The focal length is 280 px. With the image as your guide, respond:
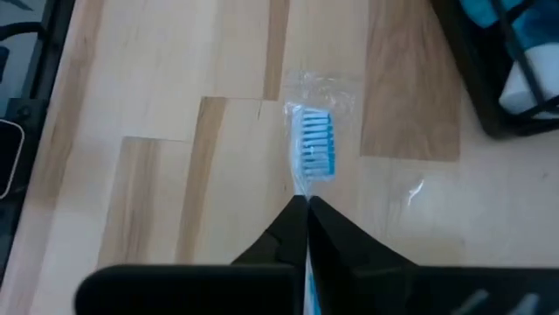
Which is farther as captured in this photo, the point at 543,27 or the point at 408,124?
the point at 408,124

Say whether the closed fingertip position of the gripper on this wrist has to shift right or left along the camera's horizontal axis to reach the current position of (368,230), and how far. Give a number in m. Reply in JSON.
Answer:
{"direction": "right", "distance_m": 0.031}

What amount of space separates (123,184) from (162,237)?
0.04 meters

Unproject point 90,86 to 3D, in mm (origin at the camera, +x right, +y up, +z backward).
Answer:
(-114, 43, -169)

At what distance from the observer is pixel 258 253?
0.06m

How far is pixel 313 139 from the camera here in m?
0.14

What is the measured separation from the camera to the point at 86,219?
15.4 cm

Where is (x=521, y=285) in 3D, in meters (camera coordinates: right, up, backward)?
(0.029, -0.016, -0.034)

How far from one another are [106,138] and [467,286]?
0.18m

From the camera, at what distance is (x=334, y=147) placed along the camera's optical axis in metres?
0.14

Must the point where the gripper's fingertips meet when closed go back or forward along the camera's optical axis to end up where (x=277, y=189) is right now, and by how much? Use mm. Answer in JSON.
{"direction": "forward", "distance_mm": 32}

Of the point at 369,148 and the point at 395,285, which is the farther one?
the point at 369,148

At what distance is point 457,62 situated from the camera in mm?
138

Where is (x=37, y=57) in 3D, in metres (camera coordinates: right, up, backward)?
(-0.152, 0.063, -0.177)

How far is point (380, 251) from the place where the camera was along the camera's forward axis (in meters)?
0.06

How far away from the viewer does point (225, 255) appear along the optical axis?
13.9 centimetres

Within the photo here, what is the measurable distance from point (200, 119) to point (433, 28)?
0.13 metres

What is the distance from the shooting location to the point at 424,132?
136 millimetres

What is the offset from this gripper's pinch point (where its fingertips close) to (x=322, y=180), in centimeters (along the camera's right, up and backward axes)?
(1.0, 0.8, -2.9)

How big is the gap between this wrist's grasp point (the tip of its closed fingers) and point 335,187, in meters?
0.03

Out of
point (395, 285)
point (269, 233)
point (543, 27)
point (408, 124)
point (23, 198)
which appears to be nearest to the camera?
point (395, 285)

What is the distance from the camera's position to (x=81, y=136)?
163 millimetres

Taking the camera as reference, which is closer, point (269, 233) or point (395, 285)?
point (395, 285)

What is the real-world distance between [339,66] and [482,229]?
0.10m

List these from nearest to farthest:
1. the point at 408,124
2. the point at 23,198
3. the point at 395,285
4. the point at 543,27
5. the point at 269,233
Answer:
the point at 395,285 → the point at 269,233 → the point at 543,27 → the point at 408,124 → the point at 23,198

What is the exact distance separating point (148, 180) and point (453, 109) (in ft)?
0.52

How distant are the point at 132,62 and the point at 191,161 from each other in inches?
2.89
